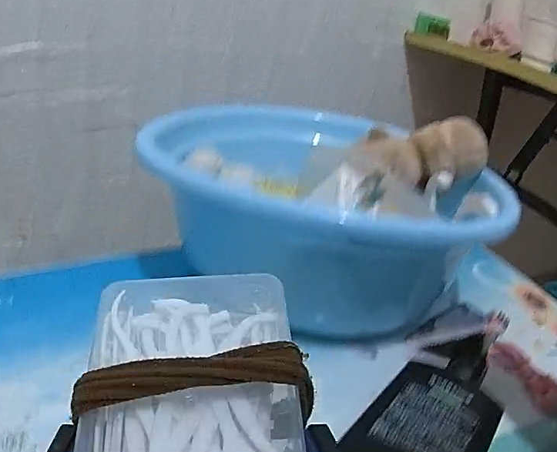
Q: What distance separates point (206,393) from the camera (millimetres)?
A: 95 mm
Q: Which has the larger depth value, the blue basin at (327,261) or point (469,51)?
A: point (469,51)
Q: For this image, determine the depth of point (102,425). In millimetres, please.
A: 87 mm
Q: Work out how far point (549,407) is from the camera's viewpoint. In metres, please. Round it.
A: 0.24 m
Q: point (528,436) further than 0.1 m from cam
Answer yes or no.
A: yes
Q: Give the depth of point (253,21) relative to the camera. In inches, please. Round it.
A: 28 in
